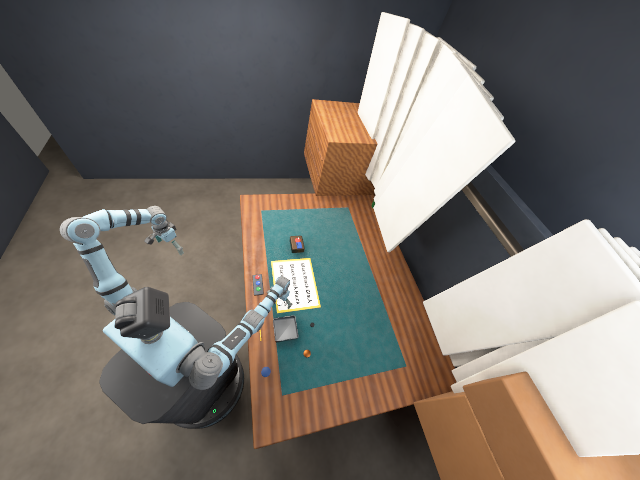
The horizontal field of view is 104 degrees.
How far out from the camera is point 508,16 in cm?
169.4

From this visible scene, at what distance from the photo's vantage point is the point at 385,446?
6.014 ft

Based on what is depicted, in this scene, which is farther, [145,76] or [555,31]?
[145,76]

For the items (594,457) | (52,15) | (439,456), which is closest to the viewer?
(594,457)

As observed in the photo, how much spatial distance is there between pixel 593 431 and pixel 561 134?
4.925ft

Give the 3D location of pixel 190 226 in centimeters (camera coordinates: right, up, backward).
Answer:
(-133.6, 13.9, -261.0)

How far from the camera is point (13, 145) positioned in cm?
228.3

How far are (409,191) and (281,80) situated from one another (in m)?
1.740

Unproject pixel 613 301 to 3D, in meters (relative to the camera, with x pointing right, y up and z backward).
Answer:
(0.796, -0.167, -0.686)

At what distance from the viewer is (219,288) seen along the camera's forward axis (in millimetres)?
2287

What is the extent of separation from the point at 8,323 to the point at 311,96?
306.1 centimetres

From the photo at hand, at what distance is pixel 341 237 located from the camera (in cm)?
193.1

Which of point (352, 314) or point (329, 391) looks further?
point (352, 314)

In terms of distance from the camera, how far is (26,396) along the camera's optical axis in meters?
1.637

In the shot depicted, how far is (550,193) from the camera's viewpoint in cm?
153.1

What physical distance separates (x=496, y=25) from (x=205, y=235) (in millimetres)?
2927

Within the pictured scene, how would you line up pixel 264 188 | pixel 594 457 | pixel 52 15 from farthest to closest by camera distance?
pixel 264 188
pixel 52 15
pixel 594 457

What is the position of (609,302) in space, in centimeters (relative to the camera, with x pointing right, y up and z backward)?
(79.4, -17.1, -69.4)

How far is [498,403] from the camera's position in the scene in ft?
2.860

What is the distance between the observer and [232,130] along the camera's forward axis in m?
2.623

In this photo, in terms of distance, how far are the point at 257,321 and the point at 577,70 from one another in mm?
2118

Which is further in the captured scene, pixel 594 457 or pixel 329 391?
pixel 329 391

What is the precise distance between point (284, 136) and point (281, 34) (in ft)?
3.007
